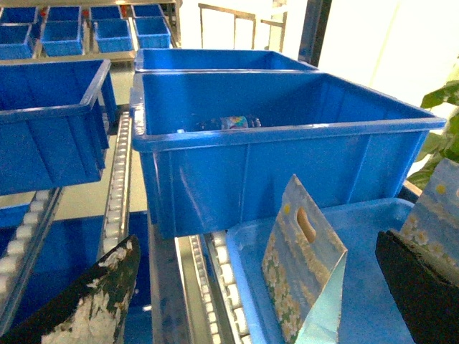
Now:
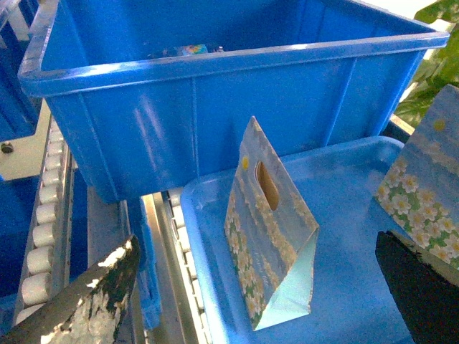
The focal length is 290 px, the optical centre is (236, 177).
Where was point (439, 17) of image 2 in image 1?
[445, 100]
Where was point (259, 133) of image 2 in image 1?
[299, 186]
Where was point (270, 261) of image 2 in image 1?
[306, 285]
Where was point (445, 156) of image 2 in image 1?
[448, 214]
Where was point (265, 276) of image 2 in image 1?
[302, 298]
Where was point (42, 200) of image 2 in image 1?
[107, 234]
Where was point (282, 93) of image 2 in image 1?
[313, 159]
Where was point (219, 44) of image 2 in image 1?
[256, 116]
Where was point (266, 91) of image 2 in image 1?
[301, 157]
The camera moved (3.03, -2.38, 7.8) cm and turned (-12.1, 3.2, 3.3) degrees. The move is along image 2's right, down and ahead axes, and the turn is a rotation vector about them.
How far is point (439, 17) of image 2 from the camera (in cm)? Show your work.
Match in image 1: (445, 100)
Lens distortion: small
Corrected for the turn = (445, 100) rotated by (12.1, -3.2, -3.3) degrees = (431, 22)
Shift in x = 431 - 439 = -8 px, too small to triangulate
Depth: about 85.1 cm
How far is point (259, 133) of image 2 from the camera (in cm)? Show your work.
Match in image 1: (299, 186)
Lens distortion: small
Corrected for the turn = (299, 186) rotated by (12.1, -3.2, -3.3) degrees = (282, 121)
Shift in x = 282 - 259 = 23 px
Pixels from centre = 282 - 236 = 46 px
Depth = (focal length * move right - pixels from centre * move ahead) / shift = (290 * 3.03 - 46 * 7.8) / 23 = (878.7 - 358.8) / 23 = 519.9 / 23 = 22.6 cm
